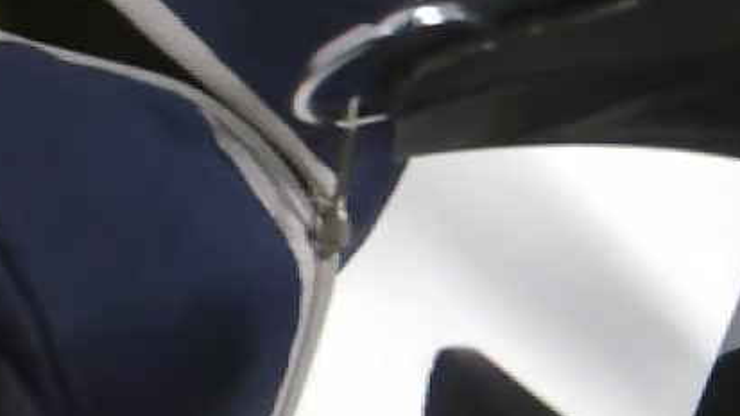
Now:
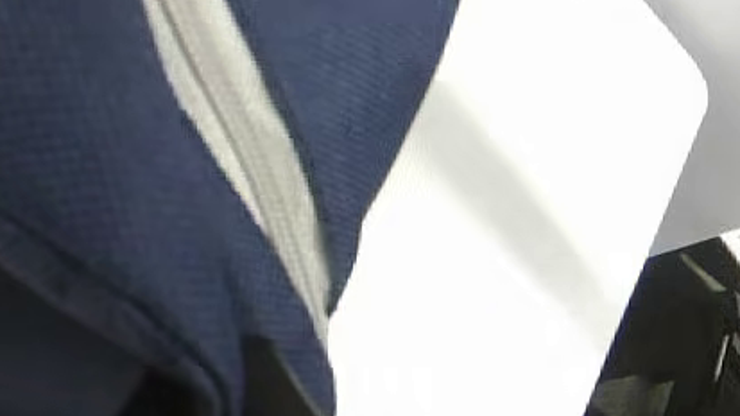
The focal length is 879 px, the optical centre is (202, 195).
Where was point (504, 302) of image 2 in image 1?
[562, 380]
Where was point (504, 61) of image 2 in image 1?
[558, 149]
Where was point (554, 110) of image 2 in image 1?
[612, 194]
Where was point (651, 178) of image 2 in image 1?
[720, 260]
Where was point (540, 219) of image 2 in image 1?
[599, 300]
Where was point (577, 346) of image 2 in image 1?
out of view
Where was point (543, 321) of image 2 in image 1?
[605, 401]
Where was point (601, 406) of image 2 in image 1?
out of view
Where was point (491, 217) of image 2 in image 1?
[547, 298]
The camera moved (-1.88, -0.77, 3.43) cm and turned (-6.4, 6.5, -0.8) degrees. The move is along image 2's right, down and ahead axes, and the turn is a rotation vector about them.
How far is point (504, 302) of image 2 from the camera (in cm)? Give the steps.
Same point in image 1: (562, 380)
Lens distortion: small
Without the rotation = (562, 380) rotated by (6.4, -6.5, 0.8) degrees = (443, 278)
Shift in x = 443 - 504 = -61 px
Pixels from centre = 443 - 202 = 241 px
Depth = (focal length * move right - pixels from centre * move ahead) / shift = (879 * (-1.88) - 241 * 3.43) / (-61) = (-1652.52 - 826.63) / (-61) = -2479.15 / (-61) = 40.6 cm
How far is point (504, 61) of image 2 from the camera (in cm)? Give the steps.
Same point in image 1: (558, 149)
Lens distortion: small
Without the rotation = (558, 149) rotated by (6.4, -6.5, 0.8) degrees = (451, 57)
Shift in x = 451 - 504 = -53 px
Pixels from centre = 451 - 202 = 249 px
Depth = (focal length * move right - pixels from centre * move ahead) / shift = (879 * (-1.88) - 249 * 3.43) / (-53) = (-1652.52 - 854.07) / (-53) = -2506.59 / (-53) = 47.3 cm
